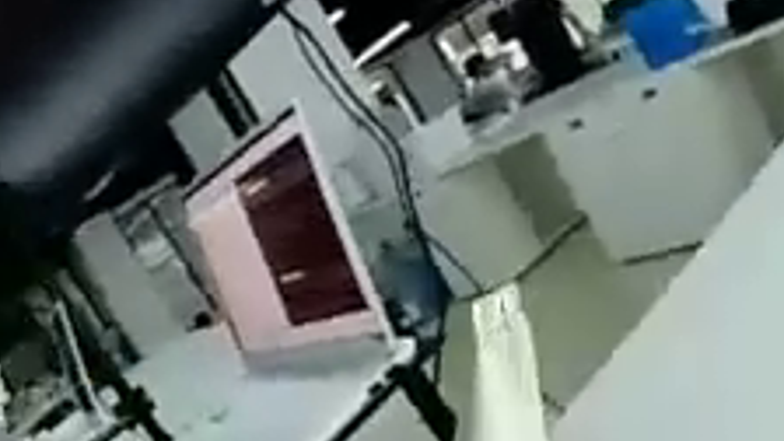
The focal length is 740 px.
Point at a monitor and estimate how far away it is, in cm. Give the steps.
Pixel: (285, 274)
Opposite edges: (235, 155), (318, 351)
Size in pixels = √((318 - 235)² + (351 - 155)²) = 213 px
Physical size ≈ 22.4 cm
Depth = focal length × physical size / size in pixels = 740 × 22.4 / 213 = 77.8 cm
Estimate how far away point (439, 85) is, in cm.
544.2
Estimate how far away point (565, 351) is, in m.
2.808
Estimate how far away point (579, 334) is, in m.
2.857
